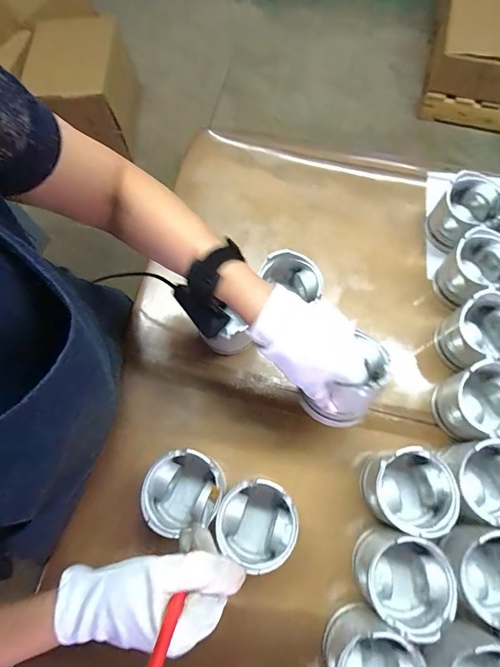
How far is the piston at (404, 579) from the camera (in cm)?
43.4
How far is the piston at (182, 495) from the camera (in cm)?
48.0
